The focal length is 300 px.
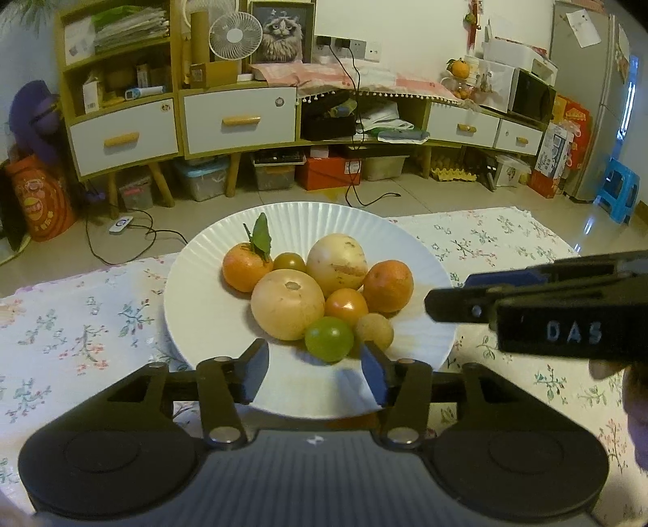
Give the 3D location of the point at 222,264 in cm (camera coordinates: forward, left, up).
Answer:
(21.8, 6.8, 0.9)

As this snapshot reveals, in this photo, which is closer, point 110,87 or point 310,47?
point 110,87

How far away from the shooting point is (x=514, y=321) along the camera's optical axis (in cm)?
8.5

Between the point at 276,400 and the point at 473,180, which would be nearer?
the point at 276,400

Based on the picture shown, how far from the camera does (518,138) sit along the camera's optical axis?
4.024 ft

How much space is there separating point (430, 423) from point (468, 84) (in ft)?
5.312

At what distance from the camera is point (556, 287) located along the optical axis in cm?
8.2

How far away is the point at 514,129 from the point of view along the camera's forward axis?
46.55 inches

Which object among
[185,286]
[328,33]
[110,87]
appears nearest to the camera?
[185,286]

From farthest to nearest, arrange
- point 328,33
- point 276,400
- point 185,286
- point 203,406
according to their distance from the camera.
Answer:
1. point 328,33
2. point 185,286
3. point 276,400
4. point 203,406

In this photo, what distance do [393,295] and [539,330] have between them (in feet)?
0.427

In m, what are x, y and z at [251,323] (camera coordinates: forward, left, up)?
(0.210, 0.045, -0.033)

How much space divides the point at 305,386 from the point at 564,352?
0.131 metres

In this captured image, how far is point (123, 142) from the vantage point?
0.733m

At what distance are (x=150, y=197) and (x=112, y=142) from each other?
0.882 ft

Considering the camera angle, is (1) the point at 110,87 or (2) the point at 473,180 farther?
(2) the point at 473,180

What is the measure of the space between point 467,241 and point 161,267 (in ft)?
1.123

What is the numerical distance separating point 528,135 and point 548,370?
1.678 meters

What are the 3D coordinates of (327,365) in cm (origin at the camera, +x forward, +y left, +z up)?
(18.5, -0.8, -5.5)

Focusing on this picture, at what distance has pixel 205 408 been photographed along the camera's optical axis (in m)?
0.069

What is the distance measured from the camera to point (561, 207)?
134.4cm

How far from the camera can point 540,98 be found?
3.448 feet

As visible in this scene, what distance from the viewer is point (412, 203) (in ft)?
3.588
